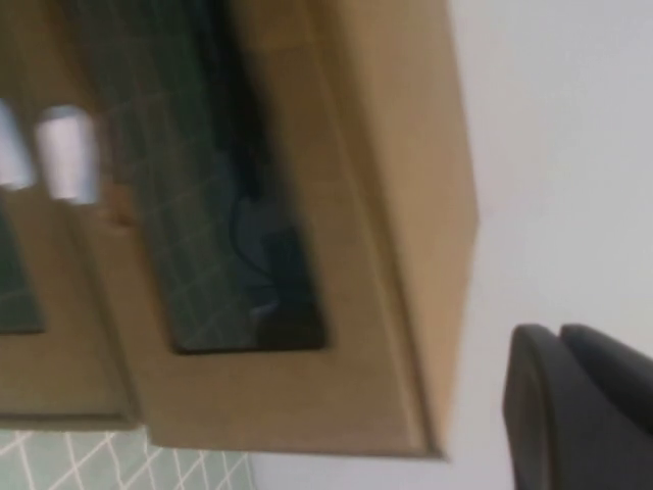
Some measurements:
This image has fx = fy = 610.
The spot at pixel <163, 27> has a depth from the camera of 24.7 cm.
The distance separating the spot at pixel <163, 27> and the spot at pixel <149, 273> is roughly 10.3 cm.
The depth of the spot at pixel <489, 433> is 64.1 cm.
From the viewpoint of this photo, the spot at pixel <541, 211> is 56.5 cm away.
